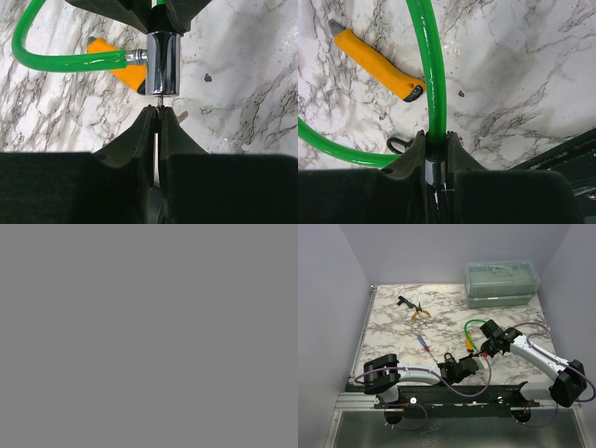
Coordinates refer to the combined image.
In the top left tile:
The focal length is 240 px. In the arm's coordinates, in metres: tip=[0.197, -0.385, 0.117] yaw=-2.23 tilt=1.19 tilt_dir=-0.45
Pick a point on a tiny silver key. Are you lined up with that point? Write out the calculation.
Tiny silver key: pixel (160, 100)
Where the gripper would land if lowered straight down: (208, 125)
Gap right in the picture ~ 0.002 m
Gap up in the picture ~ 0.008 m
Picture right, in the arm's axes = (cos(yaw), sin(yaw)) = (cos(-2.23), sin(-2.23)) = (-0.612, -0.790)
Picture up, in the arm's axes = (-sin(yaw), cos(yaw)) = (0.790, -0.612)
Move = gap right * picture right + gap up * picture up = 0.002 * (-0.612, -0.790) + 0.008 * (0.790, -0.612) = (0.005, -0.006) m
Target = tip + move = (0.197, -0.385) + (0.005, -0.006) = (0.202, -0.391) m
Distance to move = sqrt(0.005**2 + (-0.006)**2) = 0.008 m
Lined up (within 0.02 m)? 0.008 < 0.02, so yes
